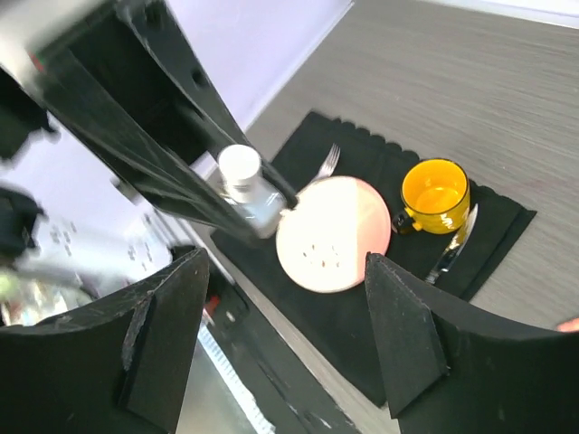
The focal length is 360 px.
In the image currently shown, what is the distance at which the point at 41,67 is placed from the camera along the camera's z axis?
146 millimetres

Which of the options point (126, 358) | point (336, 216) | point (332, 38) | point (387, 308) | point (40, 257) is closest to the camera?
point (126, 358)

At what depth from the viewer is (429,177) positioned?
53.0 centimetres

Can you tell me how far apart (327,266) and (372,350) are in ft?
0.492

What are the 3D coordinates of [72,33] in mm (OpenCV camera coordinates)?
(-95, -80, 152)

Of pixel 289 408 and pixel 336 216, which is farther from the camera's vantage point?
pixel 336 216

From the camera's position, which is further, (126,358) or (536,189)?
(536,189)

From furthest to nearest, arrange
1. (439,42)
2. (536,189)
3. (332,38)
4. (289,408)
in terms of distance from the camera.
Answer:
(332,38), (439,42), (289,408), (536,189)

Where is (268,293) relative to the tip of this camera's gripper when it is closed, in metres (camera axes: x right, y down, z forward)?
(-0.038, 0.121, 0.491)

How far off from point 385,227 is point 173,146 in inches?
16.89

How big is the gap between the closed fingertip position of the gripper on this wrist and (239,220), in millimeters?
46

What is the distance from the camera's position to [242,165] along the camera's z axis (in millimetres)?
155

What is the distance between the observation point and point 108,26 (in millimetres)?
160

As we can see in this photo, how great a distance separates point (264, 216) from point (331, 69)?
0.709 meters

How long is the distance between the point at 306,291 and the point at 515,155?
0.393 meters

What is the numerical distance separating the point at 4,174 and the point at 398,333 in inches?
32.09

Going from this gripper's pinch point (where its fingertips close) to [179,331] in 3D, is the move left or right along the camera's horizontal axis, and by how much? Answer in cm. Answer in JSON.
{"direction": "left", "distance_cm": 3.3}

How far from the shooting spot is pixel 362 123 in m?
0.699

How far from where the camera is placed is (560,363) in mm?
46

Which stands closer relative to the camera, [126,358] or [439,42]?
[126,358]

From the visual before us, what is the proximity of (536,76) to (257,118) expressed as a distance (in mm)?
557

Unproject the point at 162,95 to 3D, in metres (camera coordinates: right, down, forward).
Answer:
(-0.071, -0.067, 0.195)

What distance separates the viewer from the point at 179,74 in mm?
175

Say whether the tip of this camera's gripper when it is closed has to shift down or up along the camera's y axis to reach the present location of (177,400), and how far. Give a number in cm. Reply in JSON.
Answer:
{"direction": "down", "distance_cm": 4.1}

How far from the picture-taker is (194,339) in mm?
132

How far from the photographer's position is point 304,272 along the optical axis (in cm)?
61.5

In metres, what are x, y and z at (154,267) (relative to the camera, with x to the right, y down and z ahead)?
(-0.216, 0.080, 0.558)
